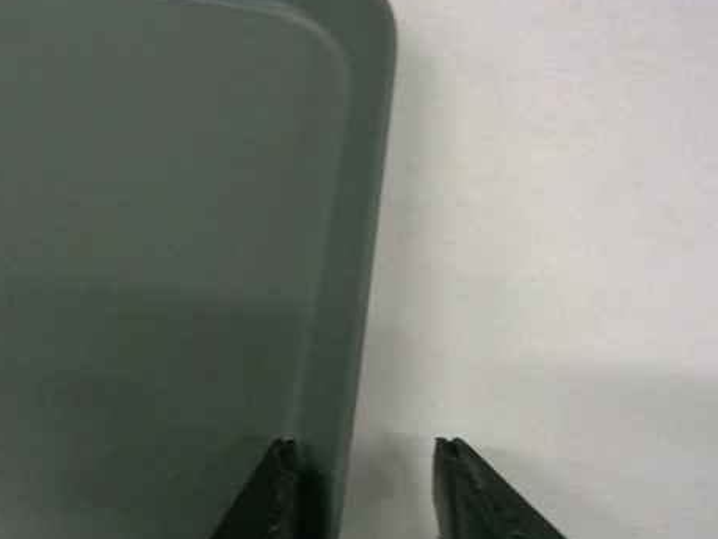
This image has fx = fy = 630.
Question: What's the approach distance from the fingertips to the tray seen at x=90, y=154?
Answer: In the pointing direction, the distance still to close between the jaws and the tray seen at x=90, y=154 is 4.9 centimeters.

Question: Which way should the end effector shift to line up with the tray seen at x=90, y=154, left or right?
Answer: Relative to the gripper, the tray seen at x=90, y=154 is on the left.

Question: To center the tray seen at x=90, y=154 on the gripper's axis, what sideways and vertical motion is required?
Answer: Aligning the claw with the tray seen at x=90, y=154 in the tool frame takes 5.3 centimeters to the left and 3.6 centimeters up.

